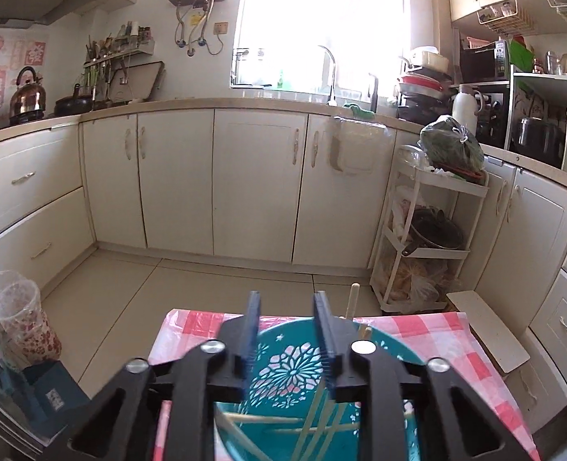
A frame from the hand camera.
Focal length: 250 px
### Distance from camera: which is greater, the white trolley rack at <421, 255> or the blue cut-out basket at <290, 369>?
white trolley rack

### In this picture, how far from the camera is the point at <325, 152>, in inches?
37.8

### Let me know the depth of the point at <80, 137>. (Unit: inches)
35.5

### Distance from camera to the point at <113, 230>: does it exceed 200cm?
No.

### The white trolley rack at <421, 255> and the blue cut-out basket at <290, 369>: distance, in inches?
33.6

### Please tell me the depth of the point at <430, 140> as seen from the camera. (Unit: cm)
74.2

